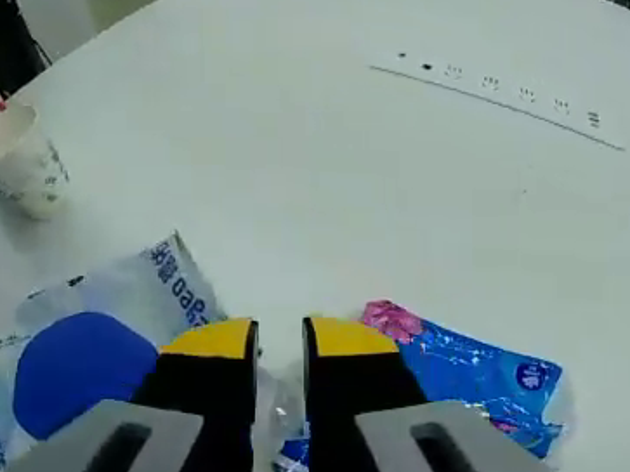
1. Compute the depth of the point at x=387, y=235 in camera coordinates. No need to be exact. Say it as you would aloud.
nine inches
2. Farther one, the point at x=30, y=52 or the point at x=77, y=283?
the point at x=30, y=52
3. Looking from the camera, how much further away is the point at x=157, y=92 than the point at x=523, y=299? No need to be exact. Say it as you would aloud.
five inches
